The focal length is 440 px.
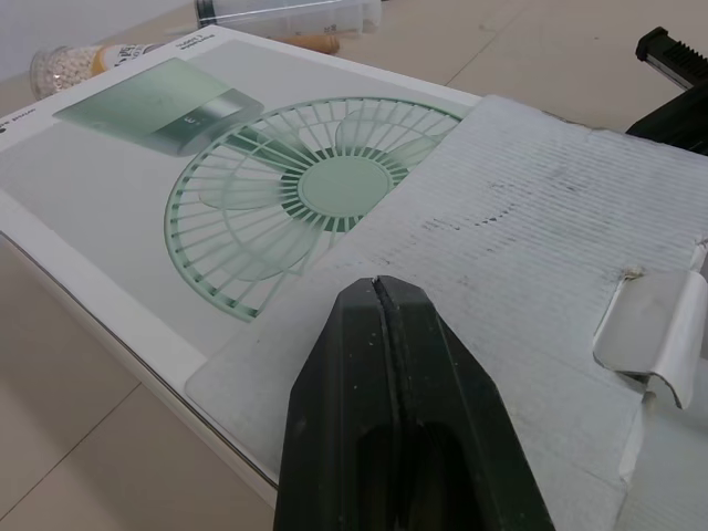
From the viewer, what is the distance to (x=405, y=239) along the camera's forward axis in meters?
0.122

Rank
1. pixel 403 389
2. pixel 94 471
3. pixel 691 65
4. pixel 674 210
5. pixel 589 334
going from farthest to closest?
pixel 691 65 > pixel 94 471 > pixel 674 210 > pixel 589 334 > pixel 403 389

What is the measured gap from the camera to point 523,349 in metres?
0.097

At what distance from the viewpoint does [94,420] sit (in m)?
0.173

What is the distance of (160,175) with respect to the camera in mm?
150

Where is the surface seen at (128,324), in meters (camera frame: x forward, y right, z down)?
(0.110, -0.057, 0.016)

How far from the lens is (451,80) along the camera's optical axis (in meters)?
0.347

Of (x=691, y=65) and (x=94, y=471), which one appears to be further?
(x=691, y=65)

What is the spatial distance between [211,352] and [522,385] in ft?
0.231

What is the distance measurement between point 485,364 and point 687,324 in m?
0.045

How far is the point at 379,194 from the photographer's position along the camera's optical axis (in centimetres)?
13.7

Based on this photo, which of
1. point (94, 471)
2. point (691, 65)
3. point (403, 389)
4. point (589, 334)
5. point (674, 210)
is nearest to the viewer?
point (403, 389)

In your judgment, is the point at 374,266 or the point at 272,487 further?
the point at 374,266

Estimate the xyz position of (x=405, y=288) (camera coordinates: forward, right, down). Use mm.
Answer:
(98, 11, 6)

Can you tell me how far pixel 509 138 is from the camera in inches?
5.93

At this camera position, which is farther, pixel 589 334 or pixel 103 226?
pixel 103 226

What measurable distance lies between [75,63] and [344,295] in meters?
0.323

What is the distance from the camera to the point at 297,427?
0.061 m

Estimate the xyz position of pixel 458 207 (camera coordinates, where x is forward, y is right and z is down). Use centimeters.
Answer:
(12.9, 3.1, -1.7)

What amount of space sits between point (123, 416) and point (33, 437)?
34 mm

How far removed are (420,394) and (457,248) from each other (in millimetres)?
63

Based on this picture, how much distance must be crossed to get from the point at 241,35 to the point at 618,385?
23.4 cm

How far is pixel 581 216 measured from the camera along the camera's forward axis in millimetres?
124
